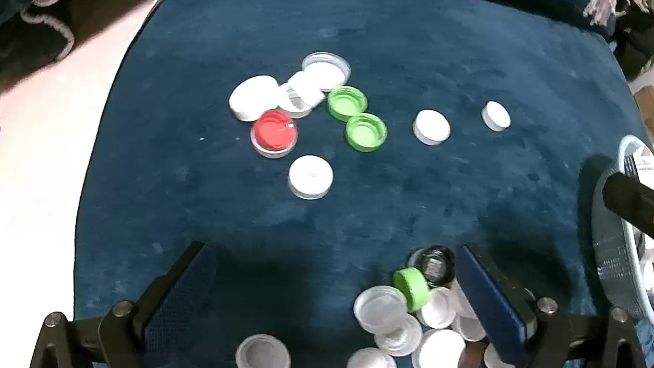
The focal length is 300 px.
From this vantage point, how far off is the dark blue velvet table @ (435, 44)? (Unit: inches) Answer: about 13.0 in
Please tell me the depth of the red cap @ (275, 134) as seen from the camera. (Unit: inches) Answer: about 8.4 in
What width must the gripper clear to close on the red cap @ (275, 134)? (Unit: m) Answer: about 0.031 m
